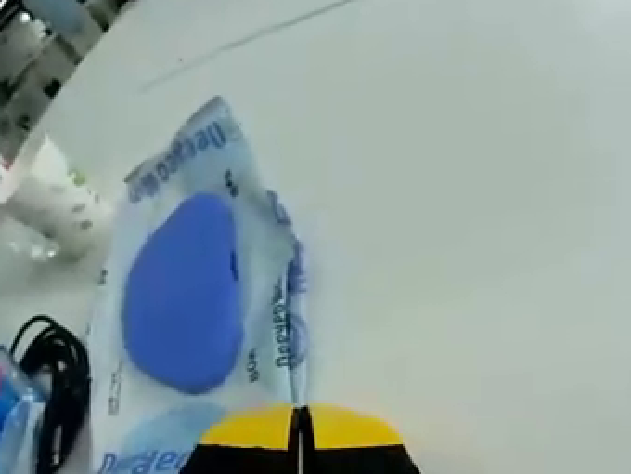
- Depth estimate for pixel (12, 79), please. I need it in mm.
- 3641 millimeters
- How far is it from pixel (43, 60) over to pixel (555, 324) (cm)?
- 529.1 centimeters
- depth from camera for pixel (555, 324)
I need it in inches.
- 4.6 inches
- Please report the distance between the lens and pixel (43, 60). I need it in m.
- 3.569 meters
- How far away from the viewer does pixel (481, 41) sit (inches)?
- 8.1 inches
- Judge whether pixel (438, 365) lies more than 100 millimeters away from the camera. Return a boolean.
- true
